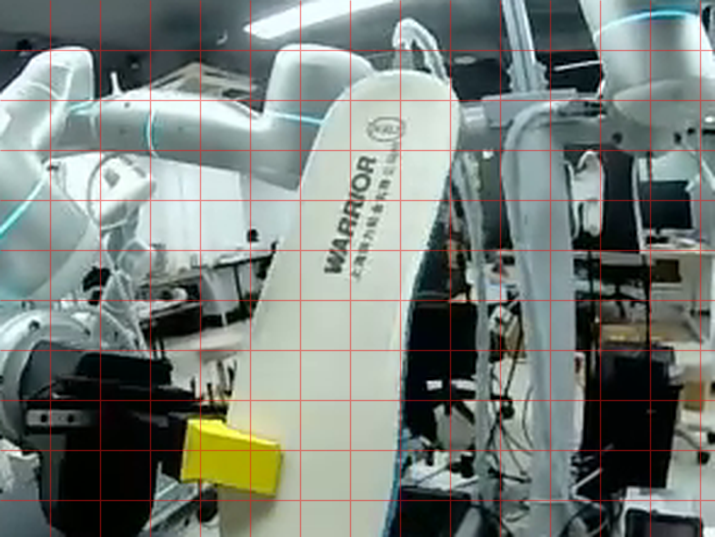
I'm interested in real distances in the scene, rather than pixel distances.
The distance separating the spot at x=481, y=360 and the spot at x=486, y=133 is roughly 48.2cm.
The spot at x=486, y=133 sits 94.8cm from the camera.
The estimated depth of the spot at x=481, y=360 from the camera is 109.2cm.
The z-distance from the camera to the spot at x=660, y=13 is 39.0cm.
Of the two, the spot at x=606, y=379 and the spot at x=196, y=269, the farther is the spot at x=196, y=269.
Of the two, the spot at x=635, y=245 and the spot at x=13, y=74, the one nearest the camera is the spot at x=635, y=245.
